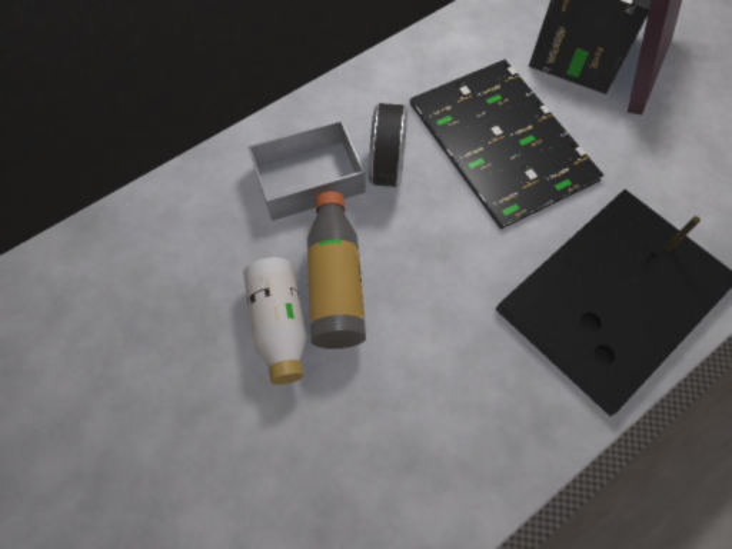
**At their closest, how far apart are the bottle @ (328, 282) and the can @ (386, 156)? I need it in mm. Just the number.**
33

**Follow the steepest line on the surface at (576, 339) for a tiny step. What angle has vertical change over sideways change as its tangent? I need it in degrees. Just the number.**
0

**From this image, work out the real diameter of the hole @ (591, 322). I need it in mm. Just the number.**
20

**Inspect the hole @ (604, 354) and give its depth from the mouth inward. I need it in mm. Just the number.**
11

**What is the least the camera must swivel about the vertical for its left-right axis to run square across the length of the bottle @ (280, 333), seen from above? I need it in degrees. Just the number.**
13

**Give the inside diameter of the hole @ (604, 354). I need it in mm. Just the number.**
20

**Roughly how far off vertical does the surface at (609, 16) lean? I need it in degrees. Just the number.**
0

